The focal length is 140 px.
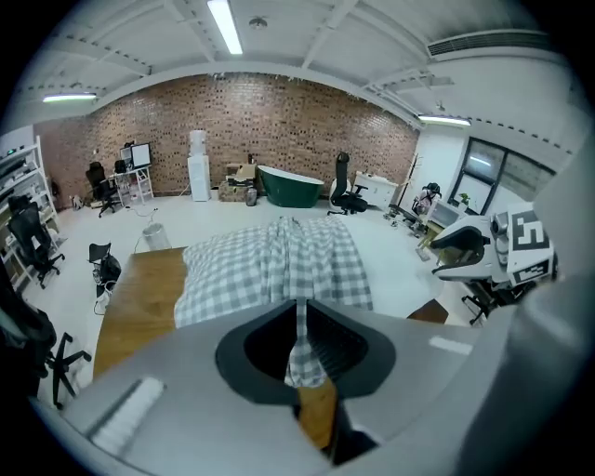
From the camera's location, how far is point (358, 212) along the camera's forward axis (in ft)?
10.855

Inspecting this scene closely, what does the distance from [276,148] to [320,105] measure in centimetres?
140.7

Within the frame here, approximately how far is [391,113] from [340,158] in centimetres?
304.1

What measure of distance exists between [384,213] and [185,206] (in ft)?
16.009

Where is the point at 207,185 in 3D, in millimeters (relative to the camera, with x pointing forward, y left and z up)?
(2434, 1933, 982)

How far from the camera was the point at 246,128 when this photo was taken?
93.57 inches

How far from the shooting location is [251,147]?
8.539 feet

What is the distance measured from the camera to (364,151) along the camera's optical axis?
3355 mm

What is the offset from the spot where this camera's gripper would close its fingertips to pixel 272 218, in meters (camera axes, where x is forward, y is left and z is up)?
(2.254, 0.539, 0.331)

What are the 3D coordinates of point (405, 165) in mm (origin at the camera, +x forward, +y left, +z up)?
(3985, -3519, 2368)

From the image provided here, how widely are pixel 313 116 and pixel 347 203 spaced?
7.148 ft

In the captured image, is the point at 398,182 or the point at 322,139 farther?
the point at 398,182

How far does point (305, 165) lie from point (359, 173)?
1.516 meters

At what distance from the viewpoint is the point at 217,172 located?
2.649 metres

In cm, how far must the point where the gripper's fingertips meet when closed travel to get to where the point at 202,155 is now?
318.0

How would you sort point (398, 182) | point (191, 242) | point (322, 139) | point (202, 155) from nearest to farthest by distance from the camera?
point (191, 242), point (202, 155), point (322, 139), point (398, 182)

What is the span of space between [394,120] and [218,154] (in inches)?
189.26

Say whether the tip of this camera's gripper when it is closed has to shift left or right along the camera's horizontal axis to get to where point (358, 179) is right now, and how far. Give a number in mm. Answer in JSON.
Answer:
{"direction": "right", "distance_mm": 1487}

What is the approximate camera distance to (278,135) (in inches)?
103.29

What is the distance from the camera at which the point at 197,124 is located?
2003 mm

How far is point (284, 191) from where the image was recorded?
2.627 metres

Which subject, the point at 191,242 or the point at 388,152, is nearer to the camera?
the point at 191,242

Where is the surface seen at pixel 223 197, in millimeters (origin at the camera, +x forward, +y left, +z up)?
(2574, 1621, 740)

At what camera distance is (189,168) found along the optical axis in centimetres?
206.8

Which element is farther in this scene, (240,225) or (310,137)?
(310,137)

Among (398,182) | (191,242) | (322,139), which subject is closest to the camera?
(191,242)
